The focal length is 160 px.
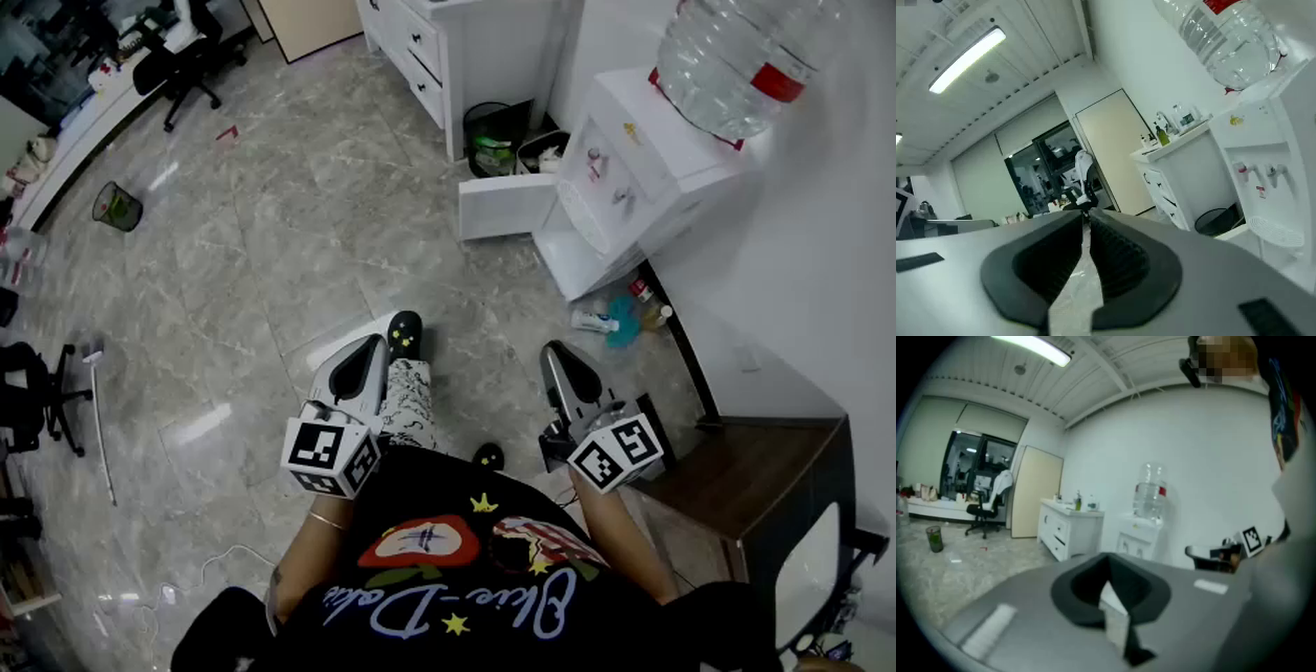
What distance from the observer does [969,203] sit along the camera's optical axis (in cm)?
298.6

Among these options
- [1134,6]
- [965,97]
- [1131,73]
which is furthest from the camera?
[965,97]

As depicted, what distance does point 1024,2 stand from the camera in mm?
1091

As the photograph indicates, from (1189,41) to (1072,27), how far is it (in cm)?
249.7

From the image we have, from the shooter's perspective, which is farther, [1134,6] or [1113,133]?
[1113,133]

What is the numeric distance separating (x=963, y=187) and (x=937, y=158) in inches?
46.91

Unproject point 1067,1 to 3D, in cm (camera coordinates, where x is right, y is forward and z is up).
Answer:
(-46.6, 136.3, 223.4)

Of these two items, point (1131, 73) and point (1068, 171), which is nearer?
point (1131, 73)

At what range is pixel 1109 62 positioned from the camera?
7.153 feet

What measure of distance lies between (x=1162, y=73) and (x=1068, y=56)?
7.441 feet

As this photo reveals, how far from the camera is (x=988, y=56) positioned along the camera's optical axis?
1541 mm

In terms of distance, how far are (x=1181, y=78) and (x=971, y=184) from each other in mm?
4314

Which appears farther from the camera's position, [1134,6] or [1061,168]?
[1061,168]

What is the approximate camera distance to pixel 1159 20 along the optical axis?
734 millimetres

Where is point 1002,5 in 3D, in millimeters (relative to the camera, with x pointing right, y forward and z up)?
(-1184, 978, 1842)

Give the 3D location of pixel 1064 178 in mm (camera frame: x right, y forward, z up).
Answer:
(-779, 2951, -212)

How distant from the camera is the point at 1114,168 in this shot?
2283 mm

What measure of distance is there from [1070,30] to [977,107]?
92.62 inches

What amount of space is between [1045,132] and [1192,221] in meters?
2.803

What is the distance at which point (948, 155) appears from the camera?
2.813 m

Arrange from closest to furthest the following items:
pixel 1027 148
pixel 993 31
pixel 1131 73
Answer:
pixel 993 31, pixel 1131 73, pixel 1027 148

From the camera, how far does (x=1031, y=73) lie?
95.65 inches

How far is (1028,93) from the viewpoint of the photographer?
2.695 metres
